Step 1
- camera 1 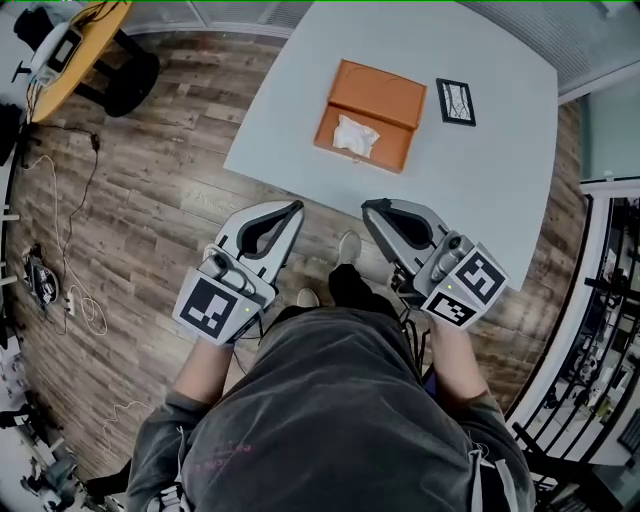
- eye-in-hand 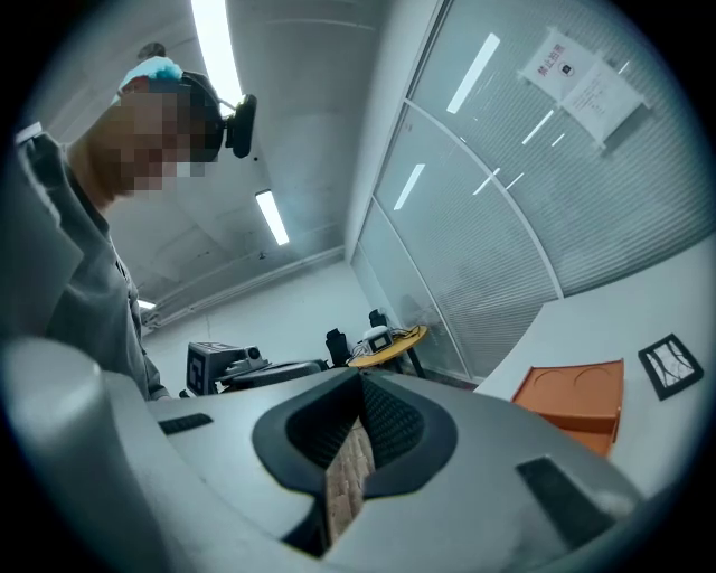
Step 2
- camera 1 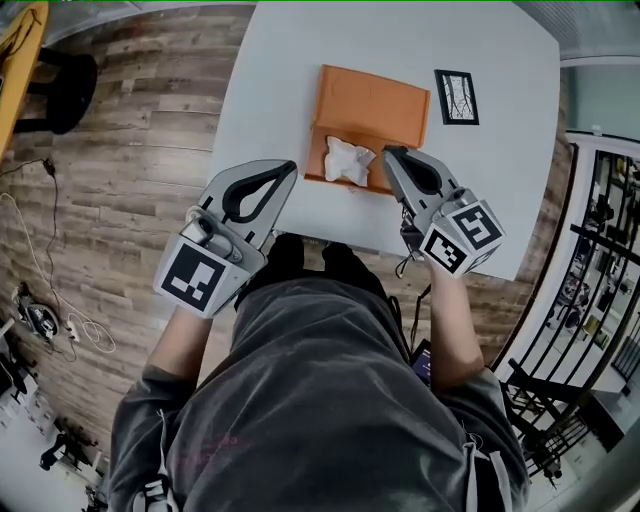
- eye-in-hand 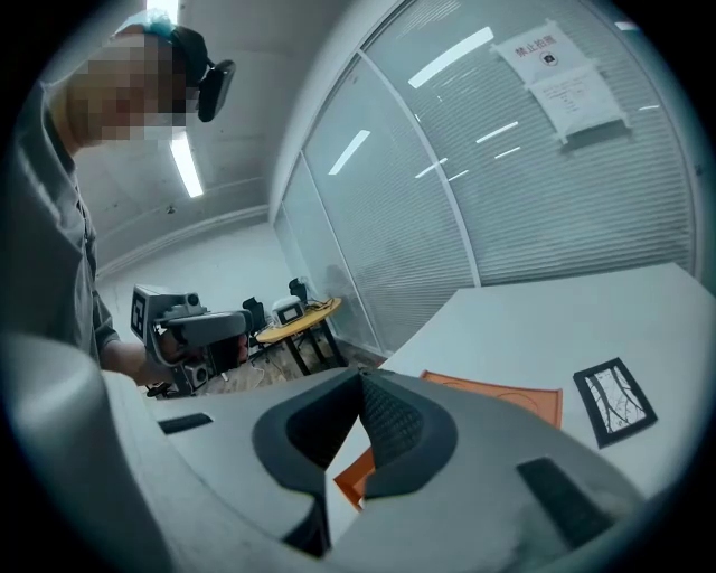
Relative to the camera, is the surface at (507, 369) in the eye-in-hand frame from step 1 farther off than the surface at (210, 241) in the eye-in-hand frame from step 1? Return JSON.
{"estimate": false}
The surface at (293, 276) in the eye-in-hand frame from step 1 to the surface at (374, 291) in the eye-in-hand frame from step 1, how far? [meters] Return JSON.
{"estimate_m": 1.96}
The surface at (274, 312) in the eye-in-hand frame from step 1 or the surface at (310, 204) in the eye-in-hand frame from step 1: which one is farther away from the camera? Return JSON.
{"estimate": "surface at (274, 312) in the eye-in-hand frame from step 1"}
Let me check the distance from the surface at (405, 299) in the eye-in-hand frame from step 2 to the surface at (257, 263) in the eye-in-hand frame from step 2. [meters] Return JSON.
{"estimate_m": 3.16}
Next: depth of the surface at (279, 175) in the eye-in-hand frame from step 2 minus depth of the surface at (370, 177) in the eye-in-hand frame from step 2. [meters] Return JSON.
{"estimate_m": 1.01}
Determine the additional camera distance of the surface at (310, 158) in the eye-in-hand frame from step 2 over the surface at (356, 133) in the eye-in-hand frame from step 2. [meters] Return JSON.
{"estimate_m": 0.48}
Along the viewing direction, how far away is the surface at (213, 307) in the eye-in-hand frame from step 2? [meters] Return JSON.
{"estimate_m": 2.69}
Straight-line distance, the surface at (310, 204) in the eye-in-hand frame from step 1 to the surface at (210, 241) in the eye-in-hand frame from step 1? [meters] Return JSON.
{"estimate_m": 2.11}
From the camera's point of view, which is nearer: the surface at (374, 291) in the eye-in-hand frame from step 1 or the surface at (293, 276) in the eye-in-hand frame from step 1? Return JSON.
{"estimate": "surface at (374, 291) in the eye-in-hand frame from step 1"}
